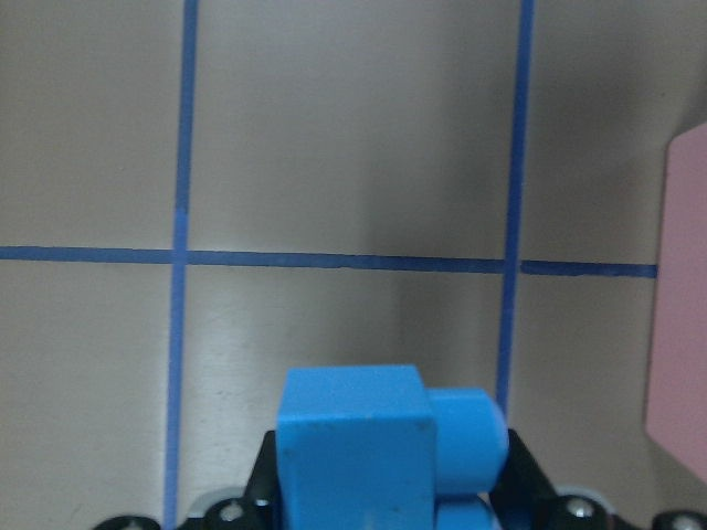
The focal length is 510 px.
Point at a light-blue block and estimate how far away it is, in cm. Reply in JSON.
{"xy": [357, 433], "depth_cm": 13.3}
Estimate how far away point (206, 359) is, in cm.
37.6
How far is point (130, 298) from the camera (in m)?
0.373
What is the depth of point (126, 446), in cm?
37.7
